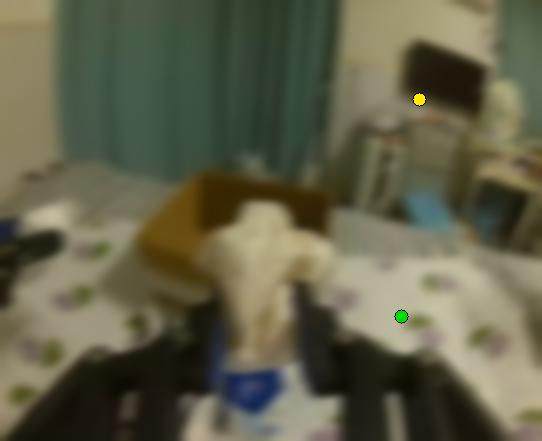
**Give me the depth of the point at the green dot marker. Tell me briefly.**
Depth: 1.1 feet.

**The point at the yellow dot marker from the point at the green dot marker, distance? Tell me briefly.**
About 6.7 feet, straight-line.

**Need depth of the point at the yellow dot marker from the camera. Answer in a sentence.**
I'd estimate 5.8 feet.

